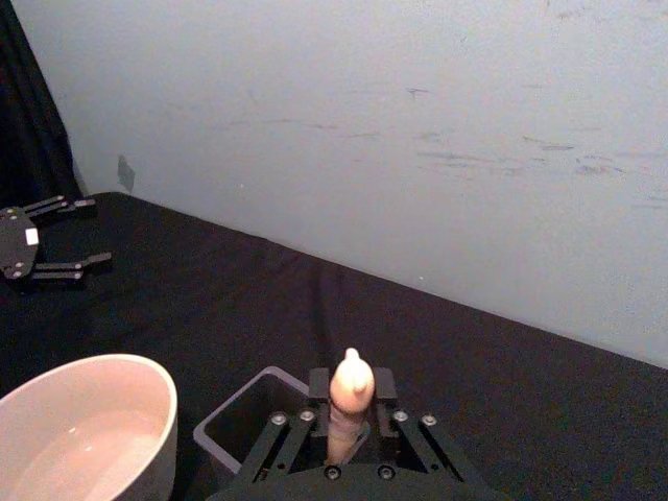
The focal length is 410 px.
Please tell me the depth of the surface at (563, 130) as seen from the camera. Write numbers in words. thirty-three centimetres
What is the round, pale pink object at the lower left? It looks like an empty bowl.
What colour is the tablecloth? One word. Black
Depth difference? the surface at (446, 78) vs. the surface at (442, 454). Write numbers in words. twenty-four centimetres
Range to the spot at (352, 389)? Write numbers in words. fourteen centimetres
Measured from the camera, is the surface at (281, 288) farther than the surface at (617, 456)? yep
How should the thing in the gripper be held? Gently but securely, without squeezing too hard.
